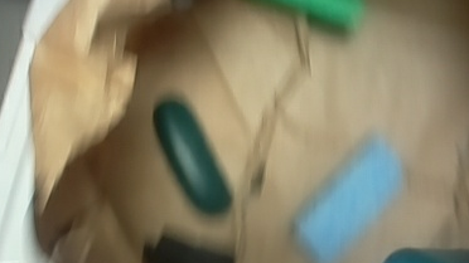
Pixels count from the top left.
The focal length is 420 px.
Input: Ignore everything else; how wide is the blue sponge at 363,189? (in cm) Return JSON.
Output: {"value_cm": 3.2}
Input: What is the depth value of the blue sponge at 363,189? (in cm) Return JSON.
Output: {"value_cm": 22.5}
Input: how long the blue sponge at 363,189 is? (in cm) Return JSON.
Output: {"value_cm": 7.2}
